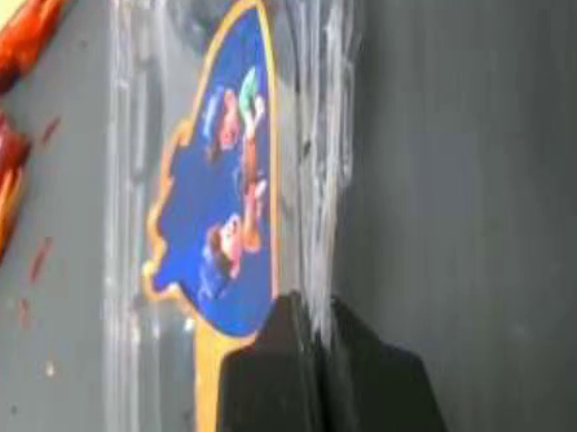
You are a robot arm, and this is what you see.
Camera distance of the spot at pixel (542, 74)?
Answer: 17.1 centimeters
How far into the scene is the spot at pixel (254, 20), counting from the camera?
Answer: 17.2 centimeters
what is distance of the spot at pixel (527, 194) to the camera
Answer: 16.3 centimeters
How far is the spot at pixel (217, 195) from where the picture was taken?
Answer: 16.8 centimeters
the spot at pixel (282, 205) vs the spot at pixel (208, 44), which is further away
Answer: the spot at pixel (208, 44)
From the spot at pixel (542, 74), how far is the spot at pixel (443, 318)?
Answer: 5.5 centimeters
Quick one: depth of the spot at pixel (443, 318)?
Answer: 16.6 centimeters
